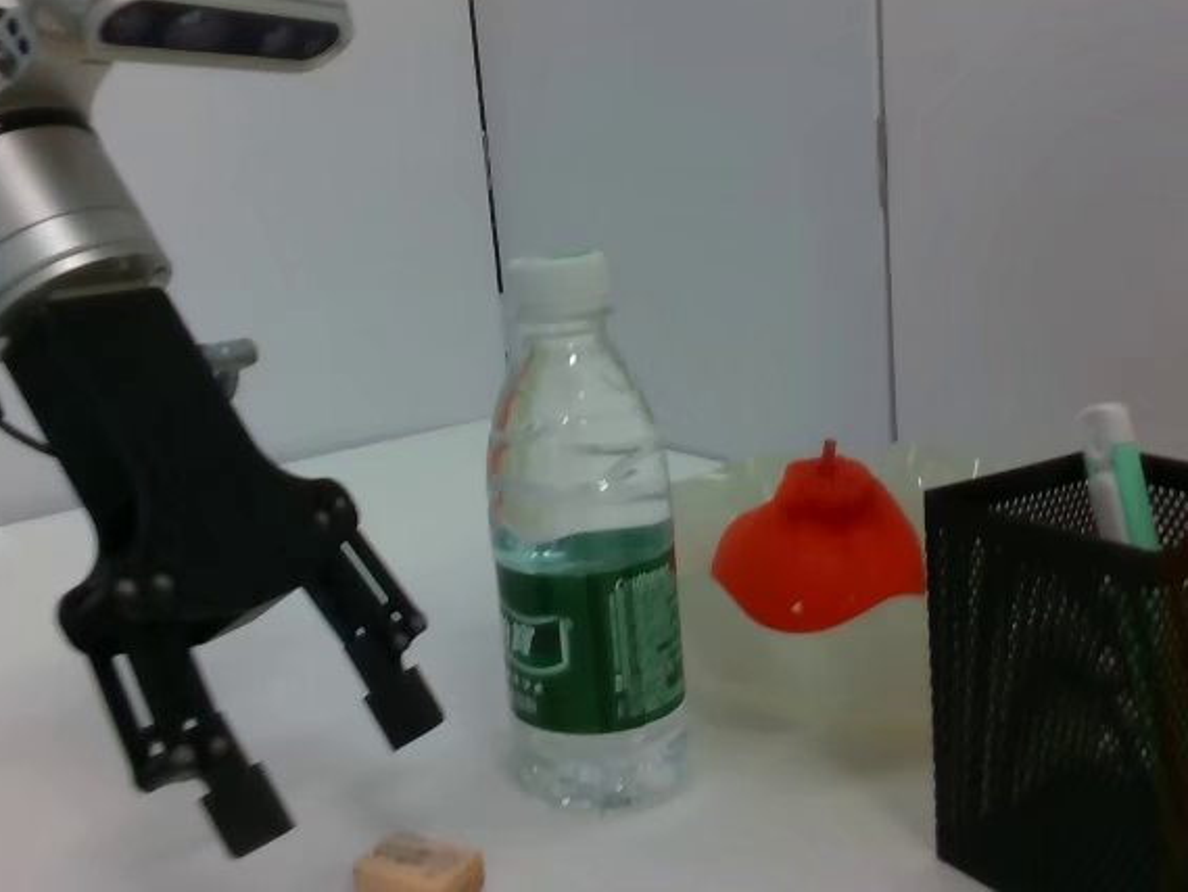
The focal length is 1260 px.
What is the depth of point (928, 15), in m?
0.635
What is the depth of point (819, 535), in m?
0.514
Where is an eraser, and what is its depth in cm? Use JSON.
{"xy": [401, 855], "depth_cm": 37.3}
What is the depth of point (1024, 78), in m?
0.595
